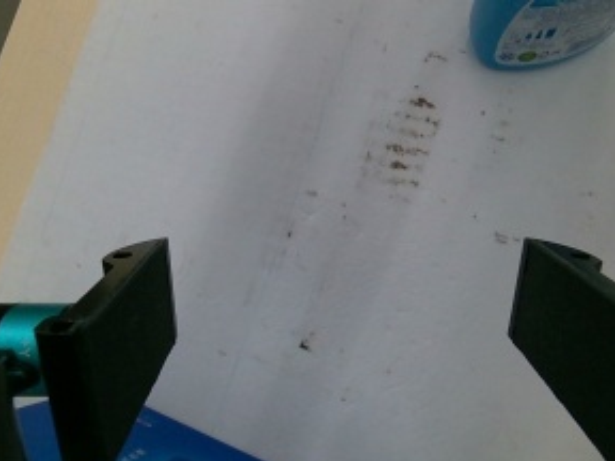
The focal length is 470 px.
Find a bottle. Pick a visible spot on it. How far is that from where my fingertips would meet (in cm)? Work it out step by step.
Where the fingertips would meet: at (343, 286), depth ≈ 11.4 cm
Bottle: at (528, 33), depth ≈ 25.8 cm
Ahead = object depth - fingertip depth = 25.8 - 11.4 = 14.4 cm
Right of the fingertips ≈ 11.7 cm
Down from the fingertips ≈ -13.3 cm
Distance = √(ahead² + right² + down²) = √(14.4² + 11.7² + (-13.3)²) = 22.8 cm
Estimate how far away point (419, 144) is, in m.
0.307
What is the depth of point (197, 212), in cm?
33.0
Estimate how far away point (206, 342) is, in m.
0.321
